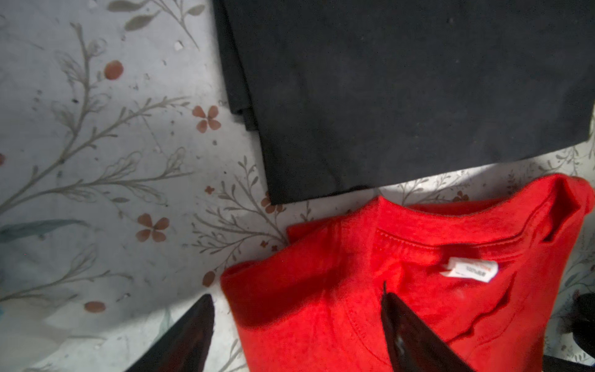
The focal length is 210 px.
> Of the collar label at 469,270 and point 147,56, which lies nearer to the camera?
point 147,56
